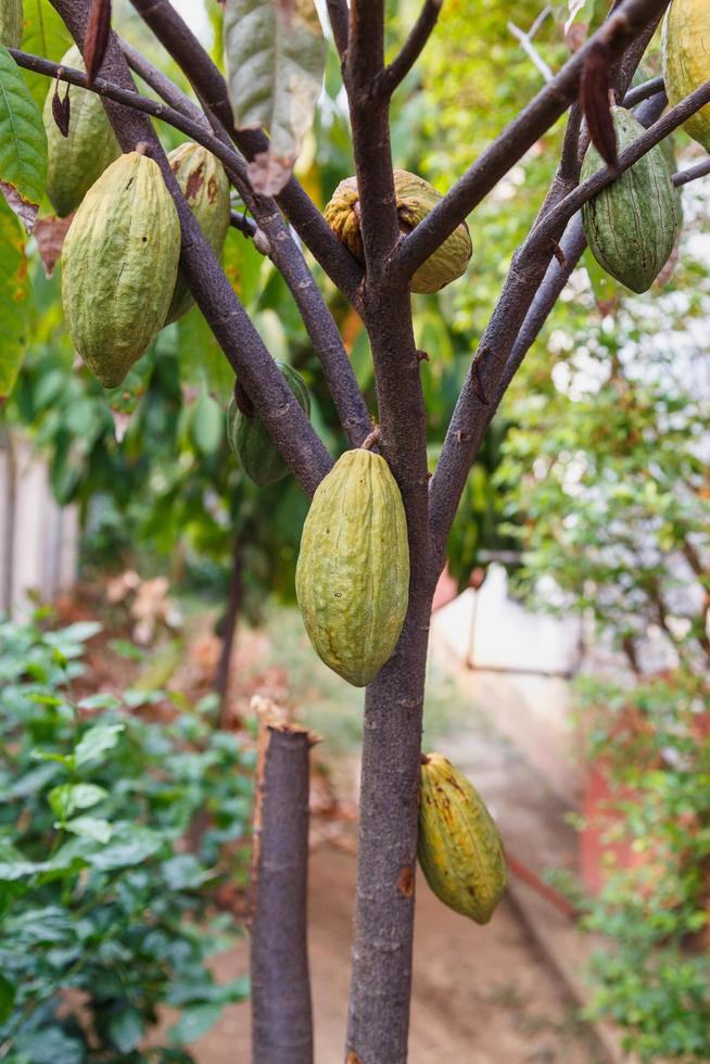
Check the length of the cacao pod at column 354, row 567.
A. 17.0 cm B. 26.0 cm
A.
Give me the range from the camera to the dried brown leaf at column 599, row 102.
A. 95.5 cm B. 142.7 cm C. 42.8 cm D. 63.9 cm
A.
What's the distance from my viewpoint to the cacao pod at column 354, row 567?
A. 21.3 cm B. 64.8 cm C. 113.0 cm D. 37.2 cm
C.
